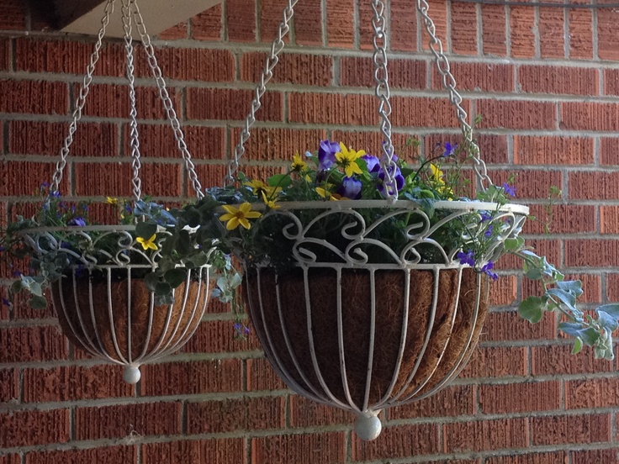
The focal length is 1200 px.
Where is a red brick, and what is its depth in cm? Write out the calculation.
Pixel: (74, 383)
Opposite edges: (23, 385), (130, 385)
Size in pixels = 130 - 23 = 107 px
True size ≈ 21.1 cm
Depth = focal length · true size / size in pixels = 1200 · 21.1 / 107 = 236.6 cm
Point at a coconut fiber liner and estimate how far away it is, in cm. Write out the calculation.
Pixel: (362, 329)
Opposite edges: (254, 324), (479, 330)
Size in pixels = √((479 - 254)² + (330 - 324)²) = 225 px
True size ≈ 27.3 cm
Depth = focal length · true size / size in pixels = 1200 · 27.3 / 225 = 145.6 cm
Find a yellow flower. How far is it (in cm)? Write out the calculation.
Pixel: (239, 216)
Opposite edges: (219, 219), (261, 213)
Size in pixels = √((261 - 219)² + (219 - 213)²) = 42 px
True size ≈ 5.0 cm
Depth = focal length · true size / size in pixels = 1200 · 5.0 / 42 = 142.9 cm
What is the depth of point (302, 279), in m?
1.46
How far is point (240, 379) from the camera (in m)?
2.47
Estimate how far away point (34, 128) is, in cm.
236.4
